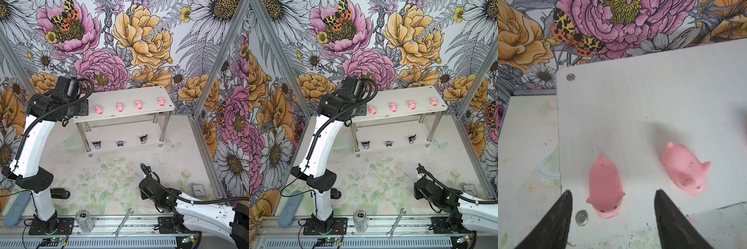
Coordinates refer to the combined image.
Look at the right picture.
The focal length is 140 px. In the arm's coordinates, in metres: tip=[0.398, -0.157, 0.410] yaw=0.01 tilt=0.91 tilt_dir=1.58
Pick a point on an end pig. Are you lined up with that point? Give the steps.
End pig: pixel (604, 183)
Going straight down, the gripper lands at: (613, 199)
Gap right in the image: about -0.008 m
Gap up in the image: about 0.011 m
Image right, in the arm's axes = (cos(yaw), sin(yaw)) = (cos(0.01), sin(0.01)) = (1.000, 0.010)
Image up, in the arm's axes = (-sin(yaw), cos(yaw)) = (-0.010, 1.000)
Move = gap right * image right + gap up * image up = -0.008 * (1.000, 0.010) + 0.011 * (-0.010, 1.000) = (-0.008, 0.011) m
New position = tip + move = (0.398, -0.157) + (-0.008, 0.011) = (0.390, -0.146) m
Distance to move = sqrt((-0.008)^2 + 0.011^2) = 0.014 m
Lined up (within 0.02 m)? 0.014 < 0.02, so yes
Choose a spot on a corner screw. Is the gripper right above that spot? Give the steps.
Corner screw: pixel (581, 216)
Going straight down, the gripper lands at: (613, 199)
Gap right in the image: about -0.030 m
Gap up in the image: about -0.015 m
Image right, in the arm's axes = (cos(yaw), sin(yaw)) = (cos(0.01), sin(0.01)) = (1.000, 0.010)
Image up, in the arm's axes = (-sin(yaw), cos(yaw)) = (-0.010, 1.000)
Move = gap right * image right + gap up * image up = -0.030 * (1.000, 0.010) + (-0.015) * (-0.010, 1.000) = (-0.030, -0.015) m
New position = tip + move = (0.398, -0.157) + (-0.030, -0.015) = (0.368, -0.172) m
Distance to move = sqrt((-0.030)^2 + (-0.015)^2) = 0.034 m
Lined up (within 0.02 m)? 0.034 >= 0.02, so no
